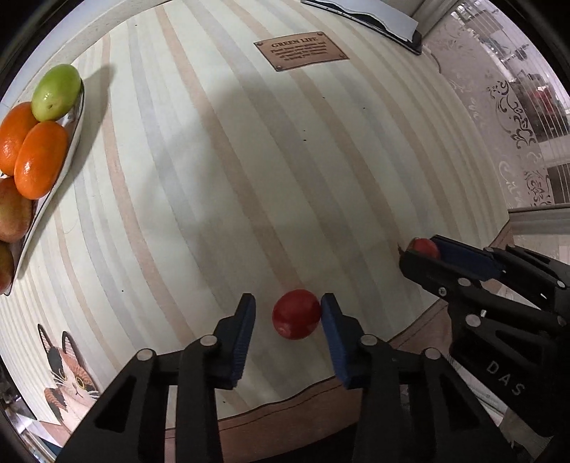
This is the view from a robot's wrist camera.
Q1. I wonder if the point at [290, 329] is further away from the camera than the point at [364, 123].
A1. no

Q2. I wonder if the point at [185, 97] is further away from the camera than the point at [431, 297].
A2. no

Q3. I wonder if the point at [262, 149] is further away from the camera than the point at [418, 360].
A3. yes

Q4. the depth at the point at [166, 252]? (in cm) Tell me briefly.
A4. About 12.7 cm from the camera.

